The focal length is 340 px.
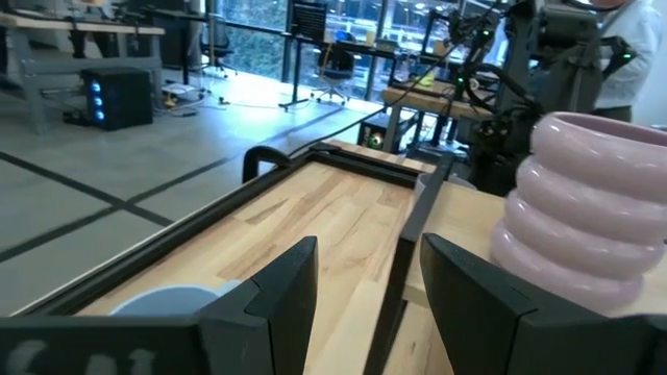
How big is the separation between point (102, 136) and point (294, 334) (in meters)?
3.330

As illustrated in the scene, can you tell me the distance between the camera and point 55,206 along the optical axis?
1.815m

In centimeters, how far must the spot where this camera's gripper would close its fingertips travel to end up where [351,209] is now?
48.5

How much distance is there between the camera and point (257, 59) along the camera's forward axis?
480.2 cm

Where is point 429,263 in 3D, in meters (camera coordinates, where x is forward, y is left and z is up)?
(0.097, -0.027, -0.021)

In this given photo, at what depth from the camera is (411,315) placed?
1.273 feet

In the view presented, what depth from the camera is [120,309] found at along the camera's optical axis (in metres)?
0.226

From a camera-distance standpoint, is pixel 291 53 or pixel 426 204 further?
pixel 291 53

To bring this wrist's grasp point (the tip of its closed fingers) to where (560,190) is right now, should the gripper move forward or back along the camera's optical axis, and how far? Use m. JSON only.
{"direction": "forward", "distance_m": 0.080}

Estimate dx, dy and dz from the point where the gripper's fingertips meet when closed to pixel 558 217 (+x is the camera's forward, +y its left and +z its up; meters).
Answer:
(0.084, -0.117, 0.004)

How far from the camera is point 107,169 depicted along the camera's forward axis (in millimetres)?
2284

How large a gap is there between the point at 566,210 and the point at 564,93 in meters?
0.249

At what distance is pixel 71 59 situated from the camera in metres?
2.659

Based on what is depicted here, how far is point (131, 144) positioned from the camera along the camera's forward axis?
269.6 cm

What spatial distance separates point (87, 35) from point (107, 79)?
1.734ft

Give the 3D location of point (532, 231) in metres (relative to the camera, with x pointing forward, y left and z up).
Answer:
(0.206, -0.120, -0.025)

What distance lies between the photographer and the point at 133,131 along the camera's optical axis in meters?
2.952

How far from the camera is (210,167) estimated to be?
254.9 cm

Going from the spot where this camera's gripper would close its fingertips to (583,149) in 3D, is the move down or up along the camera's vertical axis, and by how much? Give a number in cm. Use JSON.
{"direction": "up", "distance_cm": 4.1}

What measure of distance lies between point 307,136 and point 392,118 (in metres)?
1.557

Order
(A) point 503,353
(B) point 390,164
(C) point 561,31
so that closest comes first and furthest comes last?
(A) point 503,353
(C) point 561,31
(B) point 390,164

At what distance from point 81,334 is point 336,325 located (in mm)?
349

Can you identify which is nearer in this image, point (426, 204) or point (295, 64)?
point (426, 204)

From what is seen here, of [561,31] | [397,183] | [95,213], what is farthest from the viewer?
[95,213]

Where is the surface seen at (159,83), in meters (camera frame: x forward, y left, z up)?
(3.343, 1.765, 1.069)

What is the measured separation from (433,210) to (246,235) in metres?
0.279

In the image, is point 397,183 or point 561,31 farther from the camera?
point 397,183
